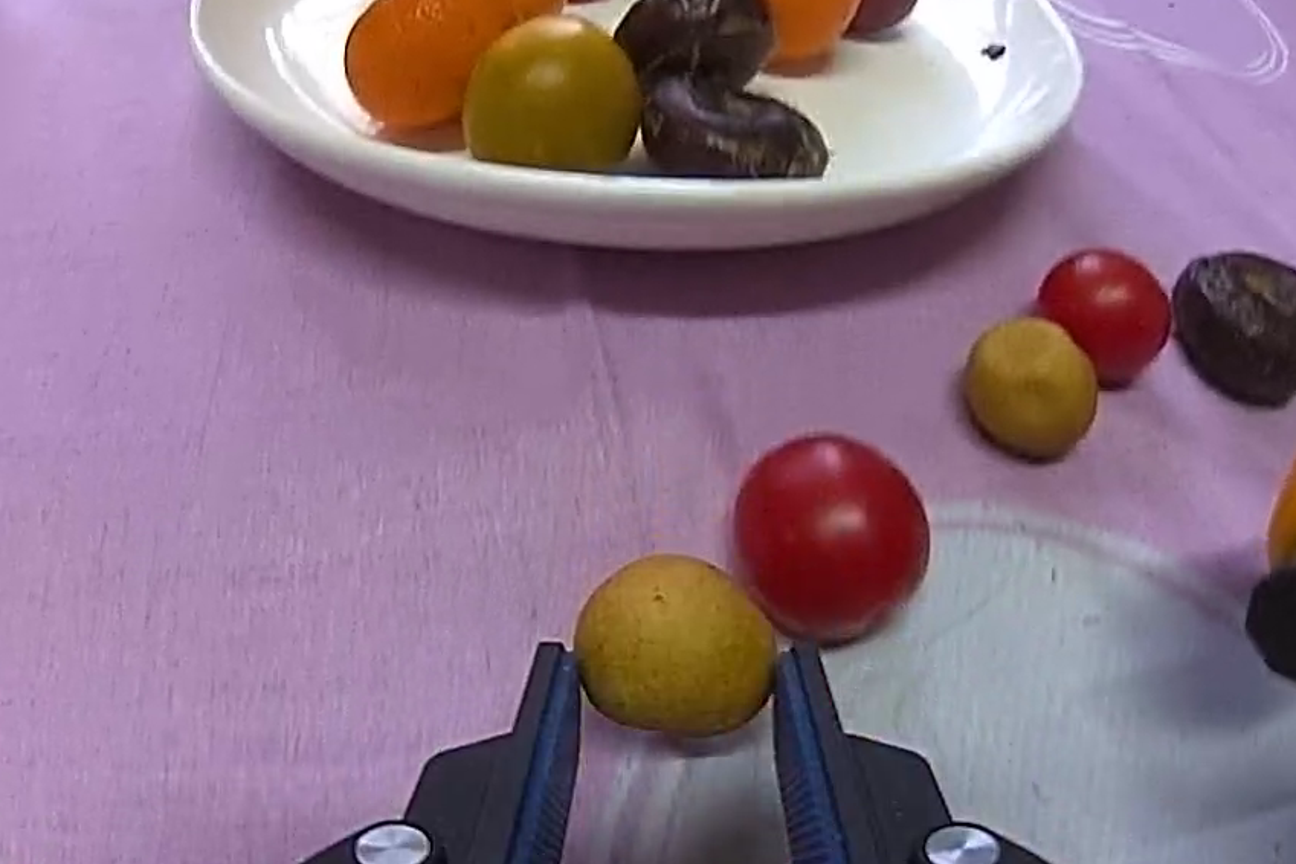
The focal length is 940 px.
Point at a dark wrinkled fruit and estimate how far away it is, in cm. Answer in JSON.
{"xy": [1249, 316], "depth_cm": 19.1}
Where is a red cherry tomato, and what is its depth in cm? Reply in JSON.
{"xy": [834, 530], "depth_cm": 14.0}
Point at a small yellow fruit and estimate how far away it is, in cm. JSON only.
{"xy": [672, 648], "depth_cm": 11.9}
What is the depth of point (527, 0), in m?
0.226
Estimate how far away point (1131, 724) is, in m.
0.146
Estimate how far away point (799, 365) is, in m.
0.189
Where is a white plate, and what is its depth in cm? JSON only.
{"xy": [927, 110], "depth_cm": 25.2}
